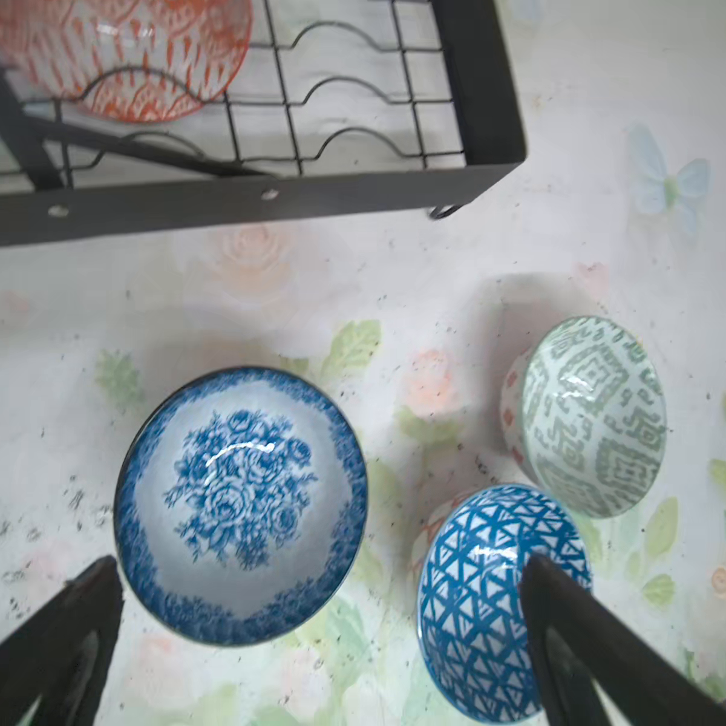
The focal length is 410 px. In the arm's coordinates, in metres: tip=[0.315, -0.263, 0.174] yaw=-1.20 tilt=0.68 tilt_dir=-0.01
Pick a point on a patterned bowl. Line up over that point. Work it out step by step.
Patterned bowl: at (239, 507)
Where the gripper would land: (244, 486)
Offset right in the image ≈ -0.002 m
Offset up in the image ≈ -0.011 m
Image right, in the arm's axes = (cos(yaw), sin(yaw)) = (cos(-1.20), sin(-1.20)) = (0.362, -0.932)
Image up, in the arm's axes = (-sin(yaw), cos(yaw)) = (0.932, 0.362)
Move = offset right · image right + offset up · image up = -0.002 · (0.362, -0.932) + (-0.011) · (0.932, 0.362) = (-0.011, -0.002) m
Target = tip + move = (0.315, -0.263) + (-0.011, -0.002) = (0.304, -0.265) m
Distance to move = √((-0.011)² + (-0.002)²) = 0.011 m
Lined up to begin with (within 0.02 m)? 0.011 < 0.02, so yes
